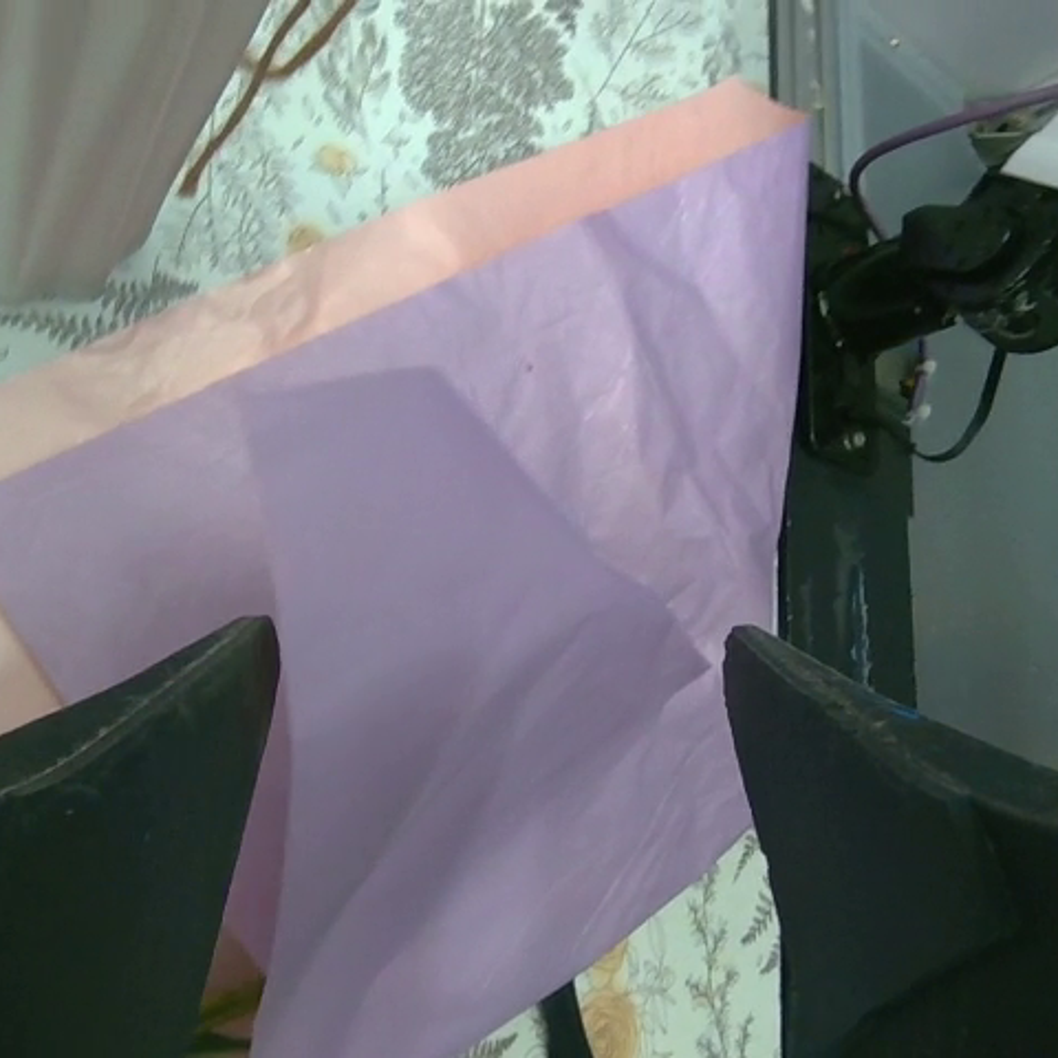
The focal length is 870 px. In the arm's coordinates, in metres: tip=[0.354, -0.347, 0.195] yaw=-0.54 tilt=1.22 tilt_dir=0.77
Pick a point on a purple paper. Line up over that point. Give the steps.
Purple paper: at (622, 351)
Going straight down, the gripper lands at: (204, 698)
Error right in the image ≈ 0.186 m
Error up in the image ≈ 0.177 m
Image right, in the arm's axes = (cos(yaw), sin(yaw)) = (cos(-0.54), sin(-0.54)) = (0.858, -0.514)
Image up, in the arm's axes = (-sin(yaw), cos(yaw)) = (0.514, 0.858)
Move = error right × image right + error up × image up = 0.186 × (0.858, -0.514) + 0.177 × (0.514, 0.858) = (0.251, 0.056) m
Target = tip + move = (0.354, -0.347) + (0.251, 0.056) = (0.605, -0.291) m
Length of the move = √(0.251² + 0.056²) = 0.257 m
Lined up before moving (within 0.02 m)? 0.257 ≥ 0.02, so no
